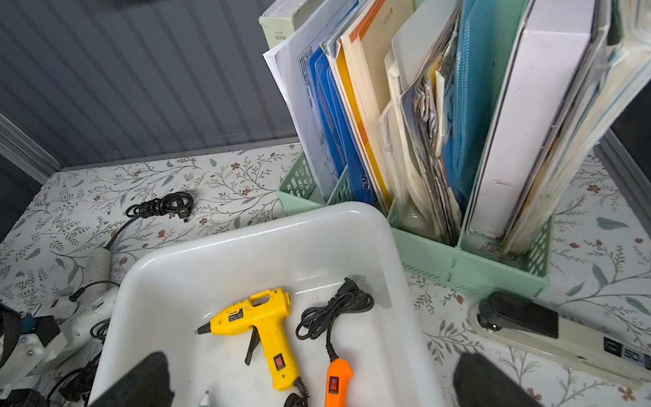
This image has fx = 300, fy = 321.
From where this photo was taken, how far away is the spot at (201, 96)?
Looking through the camera, the spot at (201, 96) is about 60.6 cm away.
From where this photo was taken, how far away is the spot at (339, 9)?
Looking through the camera, the spot at (339, 9) is about 36.1 cm away.
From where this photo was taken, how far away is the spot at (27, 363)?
Looking through the camera, the spot at (27, 363) is about 34.7 cm away.
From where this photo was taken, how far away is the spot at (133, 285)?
Looking through the camera, the spot at (133, 285) is about 34.0 cm away.
